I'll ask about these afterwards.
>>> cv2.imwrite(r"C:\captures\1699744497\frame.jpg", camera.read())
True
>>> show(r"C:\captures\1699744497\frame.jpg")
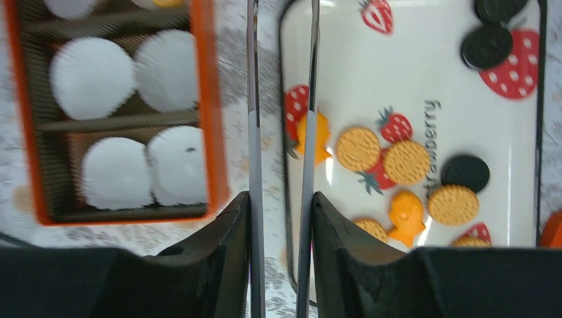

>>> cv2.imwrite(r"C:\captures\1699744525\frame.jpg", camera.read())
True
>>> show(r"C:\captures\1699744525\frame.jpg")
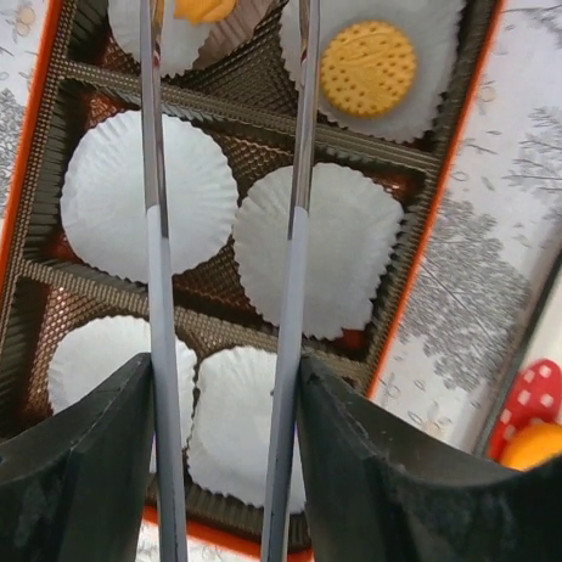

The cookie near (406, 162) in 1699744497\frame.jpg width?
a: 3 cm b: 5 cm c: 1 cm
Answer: b
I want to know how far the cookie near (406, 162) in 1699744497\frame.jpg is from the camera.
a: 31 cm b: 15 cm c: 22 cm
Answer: a
